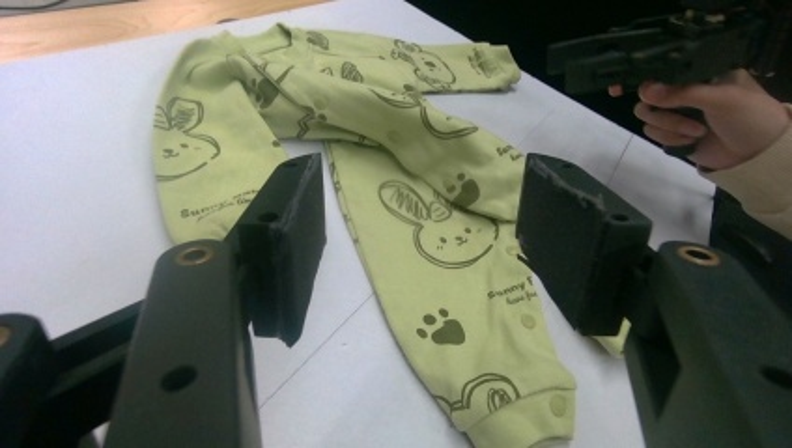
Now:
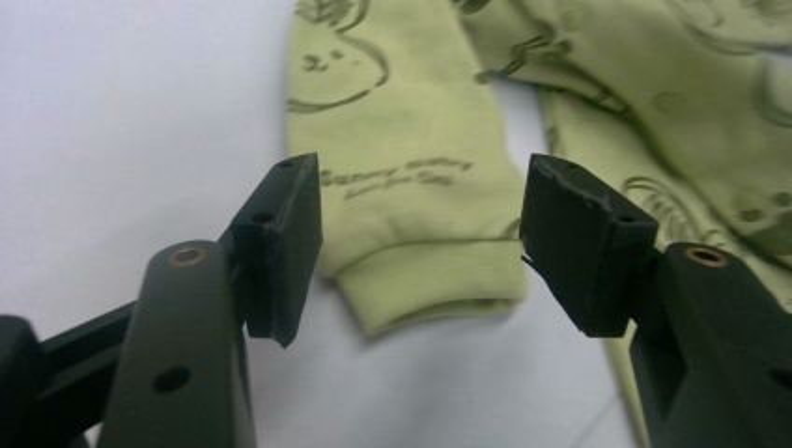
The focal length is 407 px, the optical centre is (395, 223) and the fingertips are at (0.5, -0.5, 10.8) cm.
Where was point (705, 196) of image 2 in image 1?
[430, 184]
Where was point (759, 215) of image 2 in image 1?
[454, 188]
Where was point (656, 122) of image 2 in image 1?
[393, 148]
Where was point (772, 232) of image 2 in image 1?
[460, 195]
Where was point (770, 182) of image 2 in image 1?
[454, 169]
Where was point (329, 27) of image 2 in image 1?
[179, 129]
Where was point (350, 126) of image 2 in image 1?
[197, 183]
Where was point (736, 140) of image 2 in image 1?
[429, 150]
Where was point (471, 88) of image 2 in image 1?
[271, 150]
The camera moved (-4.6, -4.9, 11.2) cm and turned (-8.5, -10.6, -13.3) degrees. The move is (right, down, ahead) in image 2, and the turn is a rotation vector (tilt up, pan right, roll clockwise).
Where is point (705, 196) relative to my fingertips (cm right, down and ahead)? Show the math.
Match in image 1: (430, 184)
Lens distortion: small
Corrected for the turn = (430, 184) rotated by (8.5, 10.6, 13.3) degrees = (525, 138)
Shift in x = 525 - 705 = -180 px
Pixels from centre = 525 - 395 = 130 px
Depth = (focal length * move right - pixels from centre * move ahead) / shift = (407 * (-4.6) - 130 * 11.2) / (-180) = (-1872.2 - 1456) / (-180) = -3328.2 / (-180) = 18.5 cm
Right of the camera ≈ 14.3 cm
Down from the camera ≈ -1.2 cm
From the fingertips = (right, down, depth) - fingertips = (14.3, -1.2, 18.5) - (0.5, -0.5, 10.8) = (13.8, -0.7, 7.7) cm
Between the fingers? no
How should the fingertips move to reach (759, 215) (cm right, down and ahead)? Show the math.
Match in image 1: (454, 188)
Lens distortion: small
Corrected for the turn = (454, 188) rotated by (8.5, 10.6, 13.3) degrees = (550, 148)
Shift in x = 550 - 759 = -209 px
Pixels from centre = 550 - 395 = 155 px
Depth = (focal length * move right - pixels from centre * move ahead) / shift = (407 * (-4.6) - 155 * 11.2) / (-209) = (-1872.2 - 1736) / (-209) = -3608.2 / (-209) = 17.3 cm
Right of the camera ≈ 15.7 cm
Down from the camera ≈ -0.4 cm
From the fingertips = (right, down, depth) - fingertips = (15.7, -0.4, 17.3) - (0.5, -0.5, 10.8) = (15.2, 0.1, 6.5) cm
Between the fingers? no
